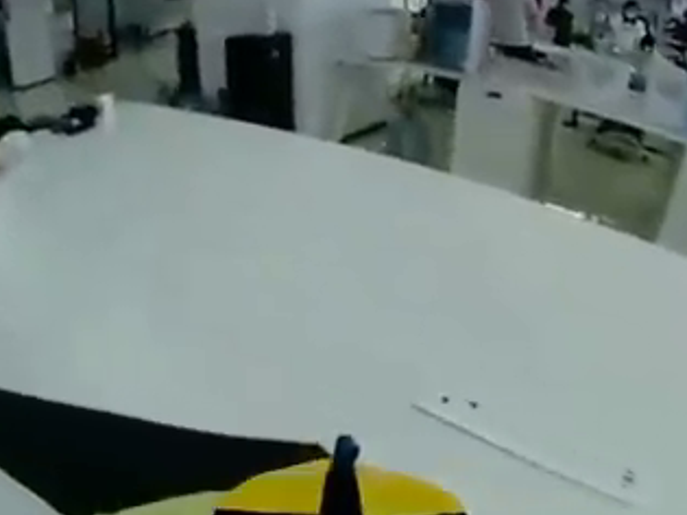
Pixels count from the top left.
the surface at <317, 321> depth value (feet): 1.9
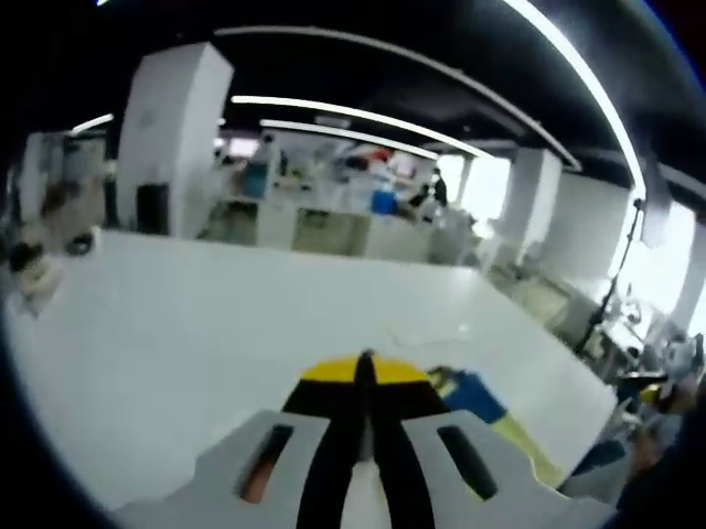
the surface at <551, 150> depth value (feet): 10.0
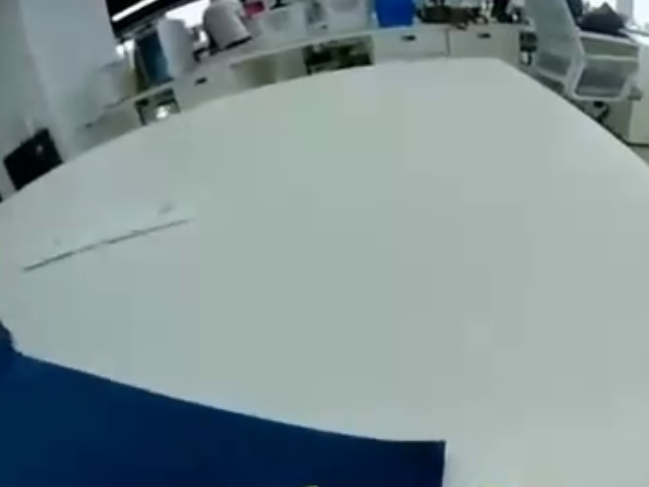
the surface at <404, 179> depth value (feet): 1.0
